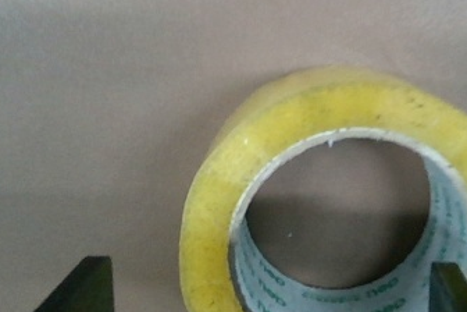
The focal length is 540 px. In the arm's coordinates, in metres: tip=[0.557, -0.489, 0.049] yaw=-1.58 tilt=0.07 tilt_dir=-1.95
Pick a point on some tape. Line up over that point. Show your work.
Tape: pixel (353, 234)
Where the gripper would land: (272, 231)
Error right in the image ≈ 0.032 m
Error up in the image ≈ -0.003 m
Image right, in the arm's axes = (cos(yaw), sin(yaw)) = (cos(-1.58), sin(-1.58)) = (-0.009, -1.000)
Image up, in the arm's axes = (-sin(yaw), cos(yaw)) = (1.000, -0.009)
Move = error right · image right + error up · image up = 0.032 · (-0.009, -1.000) + (-0.003) · (1.000, -0.009) = (-0.003, -0.032) m
New position = tip + move = (0.557, -0.489) + (-0.003, -0.032) = (0.554, -0.521) m
Length of the move = √((-0.003)² + (-0.032)²) = 0.032 m
Lined up before moving (within 0.02 m)? 0.032 ≥ 0.02, so no
